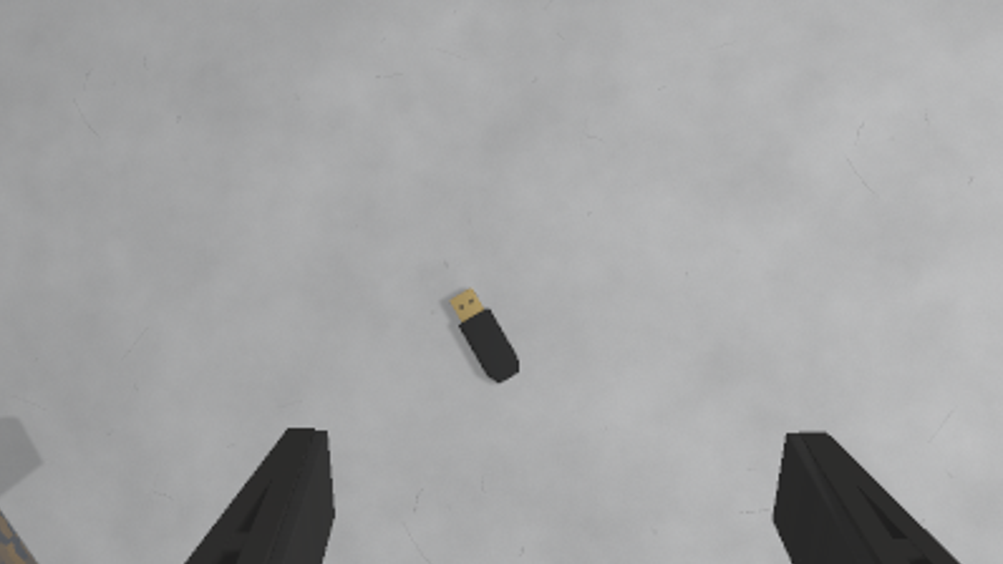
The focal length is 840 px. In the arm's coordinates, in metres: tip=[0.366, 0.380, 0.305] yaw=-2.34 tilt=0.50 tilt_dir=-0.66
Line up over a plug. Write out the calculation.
Plug: pixel (485, 338)
Spot straight below the gripper: (548, 397)
Offset right in the picture ~ -0.029 m
Offset up in the picture ~ 0.027 m
Picture right, in the arm's axes = (cos(yaw), sin(yaw)) = (cos(-2.34), sin(-2.34)) = (-0.696, -0.718)
Picture up, in the arm's axes = (-sin(yaw), cos(yaw)) = (0.718, -0.696)
Move = offset right * picture right + offset up * picture up = -0.029 * (-0.696, -0.718) + 0.027 * (0.718, -0.696) = (0.040, 0.002) m
Target = tip + move = (0.366, 0.380) + (0.040, 0.002) = (0.406, 0.382) m
Distance to move = sqrt(0.040**2 + 0.002**2) = 0.040 m
Already lined up (within 0.02 m)? 0.040 >= 0.02, so no
